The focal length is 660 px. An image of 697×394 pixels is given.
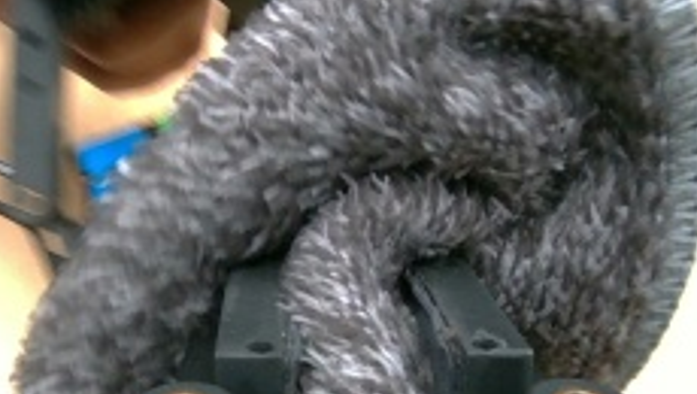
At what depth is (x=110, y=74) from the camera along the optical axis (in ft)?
0.621

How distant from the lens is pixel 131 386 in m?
0.081

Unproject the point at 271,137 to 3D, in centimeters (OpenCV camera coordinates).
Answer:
(-1.0, -0.7, 8.2)

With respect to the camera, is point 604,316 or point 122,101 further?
point 122,101

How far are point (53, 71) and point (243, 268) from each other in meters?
0.076

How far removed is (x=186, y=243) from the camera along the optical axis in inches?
3.19

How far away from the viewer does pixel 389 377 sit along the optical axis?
7.4 cm

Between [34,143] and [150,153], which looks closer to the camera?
[150,153]

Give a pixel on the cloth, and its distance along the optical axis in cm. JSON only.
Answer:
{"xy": [407, 162], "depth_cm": 8.7}

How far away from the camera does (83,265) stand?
0.268 ft

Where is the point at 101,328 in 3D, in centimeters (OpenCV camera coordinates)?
(-3.1, 1.7, 7.9)

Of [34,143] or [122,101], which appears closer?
[34,143]

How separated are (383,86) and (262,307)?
31 mm

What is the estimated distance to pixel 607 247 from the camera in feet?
0.303

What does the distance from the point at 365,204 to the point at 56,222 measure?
0.244 feet

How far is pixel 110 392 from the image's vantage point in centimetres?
8.0

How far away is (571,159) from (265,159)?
0.041 meters

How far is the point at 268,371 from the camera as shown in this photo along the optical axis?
0.068 meters
